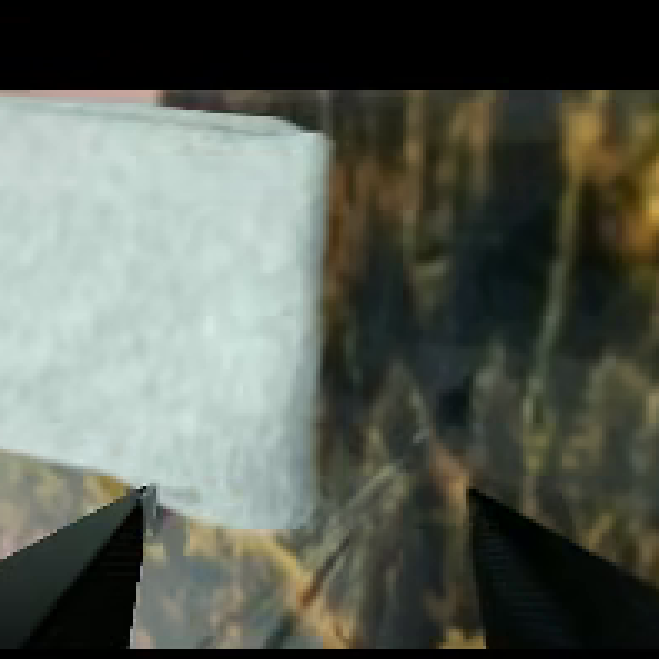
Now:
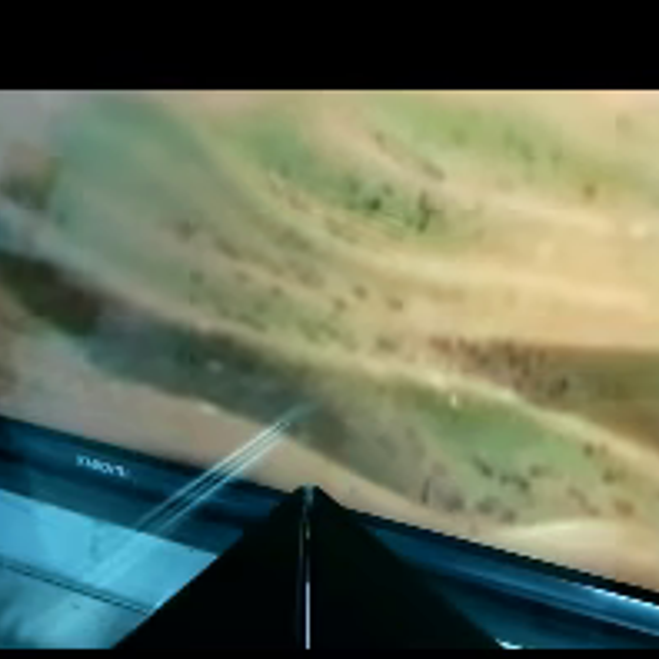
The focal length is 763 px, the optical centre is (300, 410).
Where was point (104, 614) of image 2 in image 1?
out of view
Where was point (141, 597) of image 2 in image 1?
out of view
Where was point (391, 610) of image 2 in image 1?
on the gripper
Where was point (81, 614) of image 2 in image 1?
out of view
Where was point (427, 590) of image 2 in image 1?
on the gripper
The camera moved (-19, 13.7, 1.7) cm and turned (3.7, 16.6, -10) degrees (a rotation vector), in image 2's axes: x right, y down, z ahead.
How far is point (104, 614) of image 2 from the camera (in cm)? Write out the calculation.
Match in image 1: out of view, so can't triangulate
Depth by eye ≈ 41.8 cm
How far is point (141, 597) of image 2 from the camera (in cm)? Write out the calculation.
Match in image 1: out of view, so can't triangulate
Depth by eye ≈ 40.5 cm
